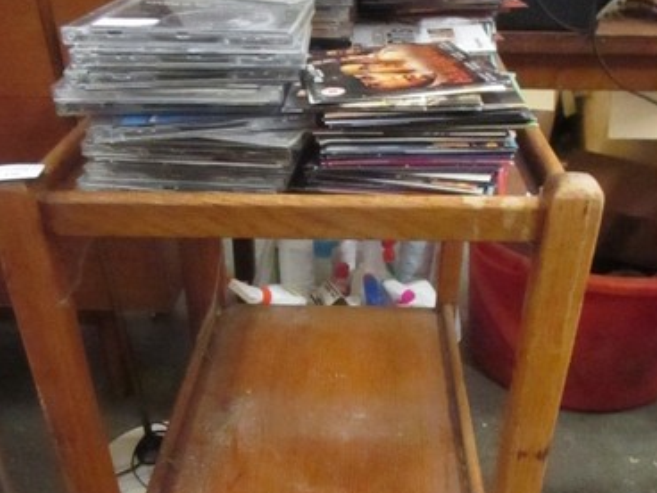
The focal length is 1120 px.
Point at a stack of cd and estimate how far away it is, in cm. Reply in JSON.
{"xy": [190, 84], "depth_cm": 71.0}
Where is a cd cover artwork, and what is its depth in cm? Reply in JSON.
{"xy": [397, 72], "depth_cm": 75.3}
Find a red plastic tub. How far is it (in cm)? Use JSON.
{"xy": [598, 338], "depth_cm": 139.4}
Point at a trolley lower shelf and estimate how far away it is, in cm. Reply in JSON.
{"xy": [318, 467], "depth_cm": 97.9}
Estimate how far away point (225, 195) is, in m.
0.709
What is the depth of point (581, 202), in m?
0.675
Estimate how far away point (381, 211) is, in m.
0.698
